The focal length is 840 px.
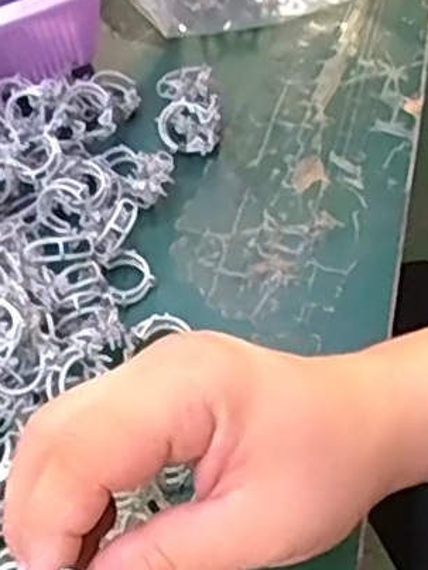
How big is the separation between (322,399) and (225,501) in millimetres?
38

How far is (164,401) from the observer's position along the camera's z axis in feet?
0.71

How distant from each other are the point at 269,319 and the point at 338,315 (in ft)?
0.10

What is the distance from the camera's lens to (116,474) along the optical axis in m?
0.21

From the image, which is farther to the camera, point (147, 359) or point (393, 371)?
point (393, 371)

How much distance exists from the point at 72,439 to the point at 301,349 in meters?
0.17

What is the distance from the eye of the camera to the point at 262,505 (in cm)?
22.4

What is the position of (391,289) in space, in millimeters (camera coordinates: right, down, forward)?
(79, 2, 378)

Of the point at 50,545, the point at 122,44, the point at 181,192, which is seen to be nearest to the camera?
the point at 50,545

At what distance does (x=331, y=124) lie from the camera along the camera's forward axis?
42.1cm

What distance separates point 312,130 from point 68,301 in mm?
155

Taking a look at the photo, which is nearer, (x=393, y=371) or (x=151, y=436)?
(x=151, y=436)

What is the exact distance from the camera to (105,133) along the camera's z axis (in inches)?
15.88

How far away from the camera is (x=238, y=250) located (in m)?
0.39

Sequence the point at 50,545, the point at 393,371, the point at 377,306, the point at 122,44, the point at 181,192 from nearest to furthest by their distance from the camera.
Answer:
the point at 50,545 < the point at 393,371 < the point at 377,306 < the point at 181,192 < the point at 122,44

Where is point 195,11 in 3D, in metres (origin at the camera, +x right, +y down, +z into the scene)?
(-0.010, -0.152, 0.469)

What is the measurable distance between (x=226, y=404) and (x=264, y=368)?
0.050 feet

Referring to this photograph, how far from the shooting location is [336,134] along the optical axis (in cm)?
41.9

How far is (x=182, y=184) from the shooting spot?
416mm

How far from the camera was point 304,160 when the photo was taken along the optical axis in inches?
16.22

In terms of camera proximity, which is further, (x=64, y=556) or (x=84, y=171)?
(x=84, y=171)

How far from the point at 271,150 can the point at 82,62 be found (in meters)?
0.12

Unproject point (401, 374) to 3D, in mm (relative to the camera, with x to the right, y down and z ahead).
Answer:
(56, 27, 252)
